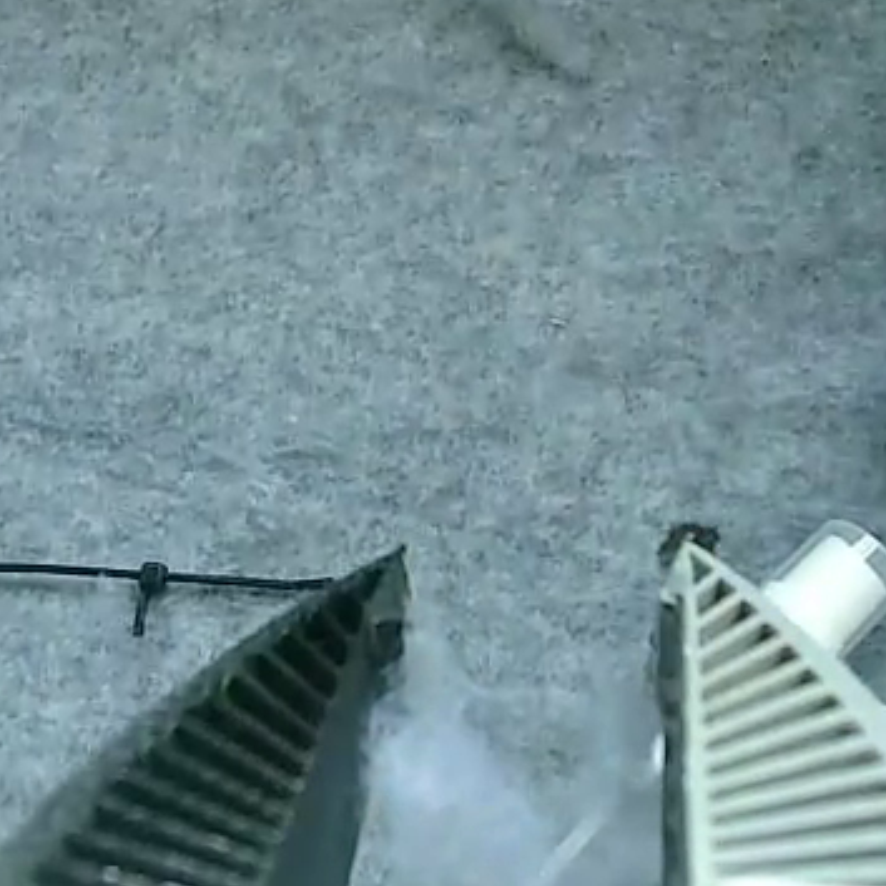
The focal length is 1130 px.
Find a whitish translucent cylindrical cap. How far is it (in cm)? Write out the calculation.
Pixel: (844, 581)
Edges: (800, 547), (876, 619)
Apparent size = √((876 - 800)² + (619 - 547)²) = 105 px
Physical size ≈ 1.7 cm
Distance = focal length × physical size / apparent size = 1130 × 1.7 / 105 = 18.3 cm
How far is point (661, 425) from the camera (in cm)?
21.8
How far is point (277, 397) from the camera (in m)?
0.227
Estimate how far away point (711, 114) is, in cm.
24.1
